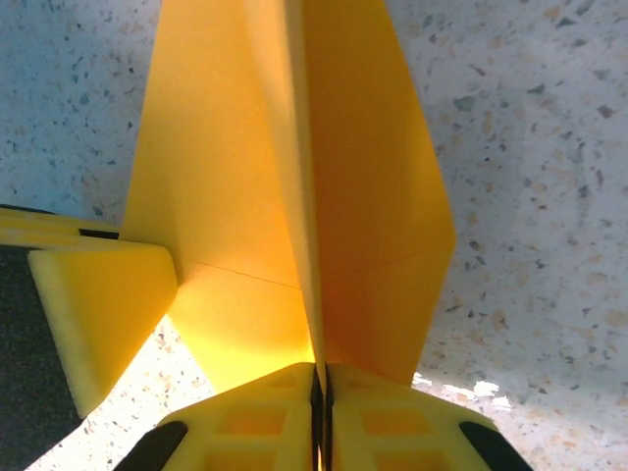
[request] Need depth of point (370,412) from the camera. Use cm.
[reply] approx. 6.8 cm
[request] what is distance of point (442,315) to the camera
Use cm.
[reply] approx. 9.8 cm
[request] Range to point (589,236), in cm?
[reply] approx. 8.4 cm
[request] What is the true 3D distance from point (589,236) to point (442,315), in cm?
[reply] approx. 3.7 cm
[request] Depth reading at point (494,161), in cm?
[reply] approx. 8.7 cm
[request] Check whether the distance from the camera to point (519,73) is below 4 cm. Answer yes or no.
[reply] no
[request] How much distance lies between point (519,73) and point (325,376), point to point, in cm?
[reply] approx. 7.7 cm
